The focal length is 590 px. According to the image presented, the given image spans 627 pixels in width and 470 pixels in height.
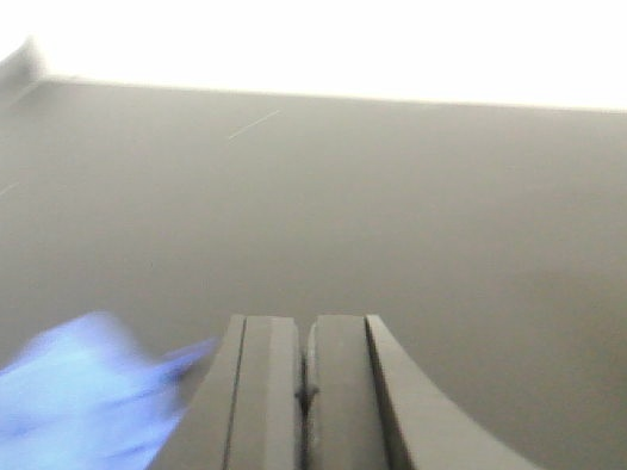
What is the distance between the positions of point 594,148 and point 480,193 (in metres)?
0.213

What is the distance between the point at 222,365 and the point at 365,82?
0.739 metres

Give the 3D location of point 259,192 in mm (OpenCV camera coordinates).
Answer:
(-56, -44, 607)

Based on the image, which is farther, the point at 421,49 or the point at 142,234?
the point at 421,49

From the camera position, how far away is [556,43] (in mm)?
767

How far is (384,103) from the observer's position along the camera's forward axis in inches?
33.17

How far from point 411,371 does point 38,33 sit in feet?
2.589

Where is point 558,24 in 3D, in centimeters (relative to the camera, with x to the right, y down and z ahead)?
(31.3, -26.9, 75.3)

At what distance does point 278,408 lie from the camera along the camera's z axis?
0.279 feet

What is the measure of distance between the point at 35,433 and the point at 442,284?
0.317 meters

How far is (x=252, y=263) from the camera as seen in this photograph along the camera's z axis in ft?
1.665

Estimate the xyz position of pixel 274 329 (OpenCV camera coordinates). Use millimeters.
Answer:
(-7, 16, 104)

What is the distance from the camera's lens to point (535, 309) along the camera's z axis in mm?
484

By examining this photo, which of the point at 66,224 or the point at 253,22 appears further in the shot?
the point at 253,22

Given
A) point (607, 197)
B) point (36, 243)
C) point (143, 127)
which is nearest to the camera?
point (36, 243)

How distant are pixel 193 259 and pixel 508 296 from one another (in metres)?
0.265

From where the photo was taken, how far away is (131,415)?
0.376m

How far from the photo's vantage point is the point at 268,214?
1.881ft

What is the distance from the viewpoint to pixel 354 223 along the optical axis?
56.8cm

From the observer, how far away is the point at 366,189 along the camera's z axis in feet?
2.066

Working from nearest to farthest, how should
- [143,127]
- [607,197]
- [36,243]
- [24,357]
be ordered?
[24,357] → [36,243] → [607,197] → [143,127]

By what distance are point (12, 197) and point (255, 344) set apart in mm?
555
